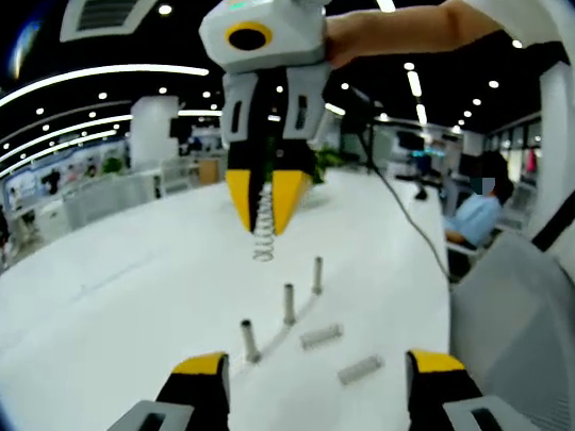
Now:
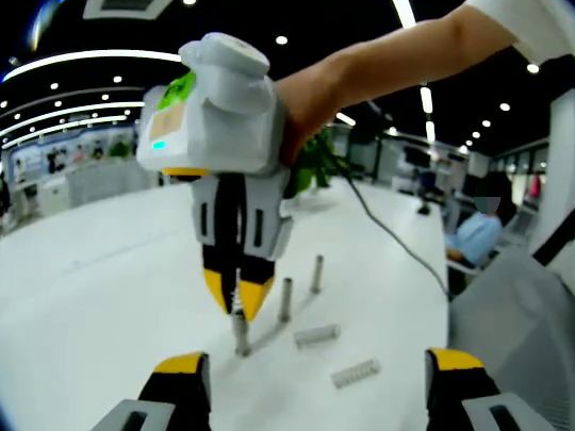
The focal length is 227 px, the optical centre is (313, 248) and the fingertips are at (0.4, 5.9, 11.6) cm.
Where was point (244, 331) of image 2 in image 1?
[253, 338]
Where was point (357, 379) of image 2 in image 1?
[362, 374]
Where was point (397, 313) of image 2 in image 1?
[399, 305]
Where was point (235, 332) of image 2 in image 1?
[245, 340]
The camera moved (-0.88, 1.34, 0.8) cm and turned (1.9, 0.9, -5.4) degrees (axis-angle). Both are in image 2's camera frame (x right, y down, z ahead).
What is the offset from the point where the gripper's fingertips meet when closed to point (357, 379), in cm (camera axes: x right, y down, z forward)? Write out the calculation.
Same point in image 1: (362, 374)
Lens distortion: too large to triangulate
Estimated depth ≈ 20.1 cm
Right of the camera ≈ 4.4 cm
Down from the camera ≈ 13.3 cm
From the fingertips = (right, down, depth) - fingertips = (4.4, 13.3, 20.1) - (0.4, 5.9, 11.6) = (4.0, 7.4, 8.5) cm
Between the fingers? no
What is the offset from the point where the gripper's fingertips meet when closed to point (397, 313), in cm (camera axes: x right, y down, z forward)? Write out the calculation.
Same point in image 1: (399, 305)
Lens distortion: small
Without the rotation = (399, 305) rotated by (-1.9, -0.9, 5.4) degrees = (390, 320)
Parallax in x = 390 - 397 = -7 px, too small to triangulate
Estimated depth ≈ 31.2 cm
Right of the camera ≈ 12.5 cm
Down from the camera ≈ 9.6 cm
From the fingertips = (right, down, depth) - fingertips = (12.5, 9.6, 31.2) - (0.4, 5.9, 11.6) = (12.1, 3.7, 19.6) cm
Between the fingers? no
